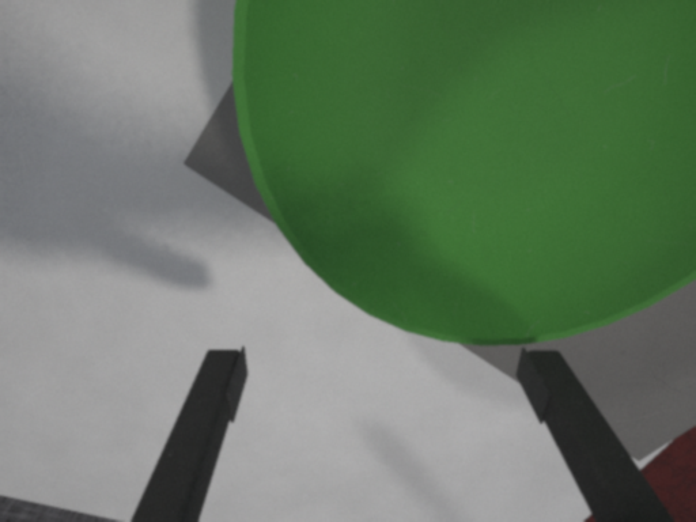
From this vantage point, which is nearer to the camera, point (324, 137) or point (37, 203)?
point (324, 137)

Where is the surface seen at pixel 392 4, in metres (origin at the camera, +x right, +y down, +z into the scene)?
(0.013, -0.078, 0.132)

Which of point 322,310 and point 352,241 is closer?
point 352,241

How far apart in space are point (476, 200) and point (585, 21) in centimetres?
6.4

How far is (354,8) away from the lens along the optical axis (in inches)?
5.06

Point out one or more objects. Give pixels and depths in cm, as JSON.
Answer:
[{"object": "bowl", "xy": [477, 155], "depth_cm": 15.5}]

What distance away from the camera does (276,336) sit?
0.642ft

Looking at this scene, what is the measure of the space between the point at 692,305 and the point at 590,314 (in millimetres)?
78

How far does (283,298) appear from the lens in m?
0.186

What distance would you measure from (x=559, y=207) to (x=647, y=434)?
0.503 feet

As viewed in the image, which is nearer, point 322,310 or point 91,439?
point 322,310

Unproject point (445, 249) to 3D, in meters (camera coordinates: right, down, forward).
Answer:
(0.036, -0.004, 0.164)

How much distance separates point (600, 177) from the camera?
0.517 feet

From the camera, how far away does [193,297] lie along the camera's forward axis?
0.185 meters

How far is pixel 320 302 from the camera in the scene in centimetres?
18.8

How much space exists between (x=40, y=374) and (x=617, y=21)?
269 mm

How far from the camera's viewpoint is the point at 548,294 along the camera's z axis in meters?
0.160

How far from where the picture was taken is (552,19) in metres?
0.135
